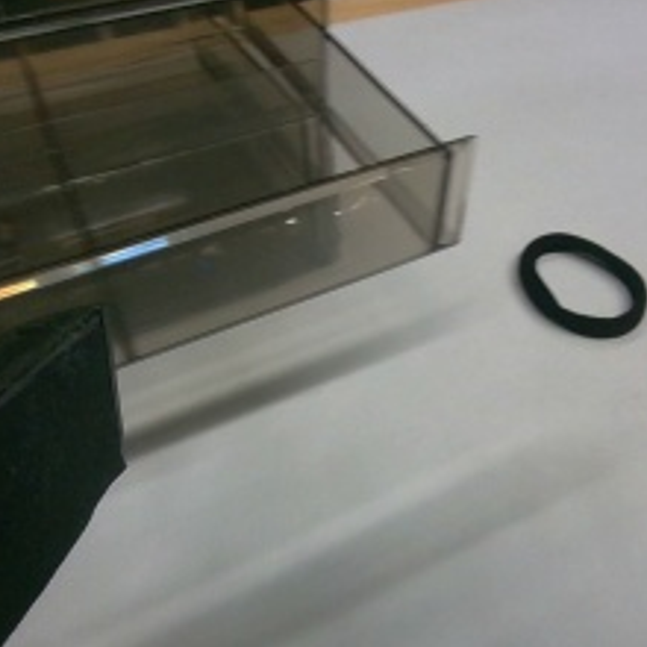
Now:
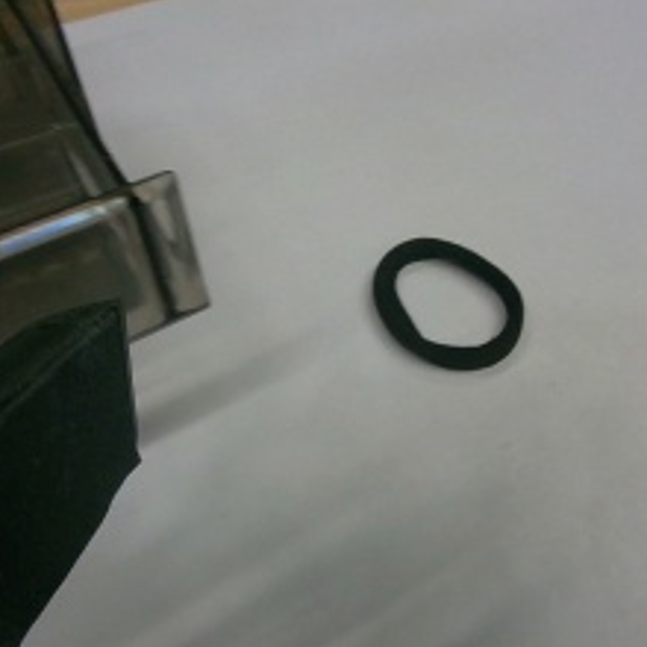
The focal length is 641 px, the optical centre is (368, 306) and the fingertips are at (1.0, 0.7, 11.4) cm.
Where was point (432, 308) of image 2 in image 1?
[569, 287]
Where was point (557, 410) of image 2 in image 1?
out of view
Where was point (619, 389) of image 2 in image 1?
out of view
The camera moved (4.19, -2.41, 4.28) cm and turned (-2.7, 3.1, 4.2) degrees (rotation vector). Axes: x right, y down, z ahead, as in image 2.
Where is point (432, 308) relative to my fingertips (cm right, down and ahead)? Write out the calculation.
Same point in image 1: (569, 287)
Lens distortion: small
Without the rotation = (569, 287) rotated by (2.7, -3.1, -4.2) degrees = (529, 244)
Parallax in x = 529 - 432 = 97 px
Pixels from centre = 529 - 368 = 161 px
Depth = (focal length × move right - pixels from centre × move ahead) / parallax = (641 × 4.19 - 161 × 4.28) / 97 = (2685.79 - 689.08) / 97 = 1996.71 / 97 = 20.6 cm
Right of the camera = (x - centre x) × depth / focal length = (432 - 368) × 20.6 / 641 = 2.1 cm
Down from the camera = (y - centre y) × depth / focal length = (308 - 306) × 20.6 / 641 = 0.1 cm
From the fingertips = (right, down, depth) - fingertips = (2.1, 0.1, 20.6) - (1.0, 0.7, 11.4) = (1.1, -0.6, 9.2) cm
Between the fingers? no
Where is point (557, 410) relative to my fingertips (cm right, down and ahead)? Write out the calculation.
Same point in image 1: out of view, so can't triangulate
Depth ≈ 18.0 cm
Right of the camera = (x - centre x) × depth / focal length = (557 - 368) × 18.0 / 641 = 5.3 cm
Down from the camera = (y - centre y) × depth / focal length = (410 - 306) × 18.0 / 641 = 2.9 cm
From the fingertips = (right, down, depth) - fingertips = (5.3, 2.9, 18.0) - (1.0, 0.7, 11.4) = (4.3, 2.2, 6.6) cm
Between the fingers? no
